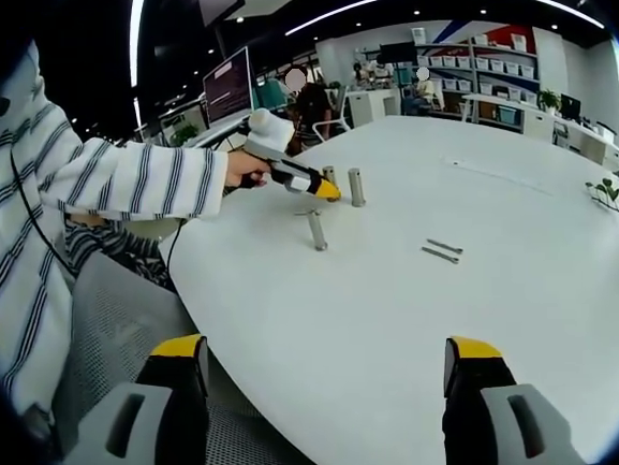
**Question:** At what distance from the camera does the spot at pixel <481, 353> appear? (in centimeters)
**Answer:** 7.0 centimeters

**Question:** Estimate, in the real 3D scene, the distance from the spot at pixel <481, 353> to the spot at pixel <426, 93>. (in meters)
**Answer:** 4.686 meters

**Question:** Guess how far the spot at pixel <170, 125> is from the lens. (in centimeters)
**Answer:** 399.1 centimeters

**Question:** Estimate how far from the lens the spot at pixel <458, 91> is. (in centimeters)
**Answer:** 335.4 centimeters

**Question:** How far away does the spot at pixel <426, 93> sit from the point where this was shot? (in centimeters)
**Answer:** 328.7 centimeters

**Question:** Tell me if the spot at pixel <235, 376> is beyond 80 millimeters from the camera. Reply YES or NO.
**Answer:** YES

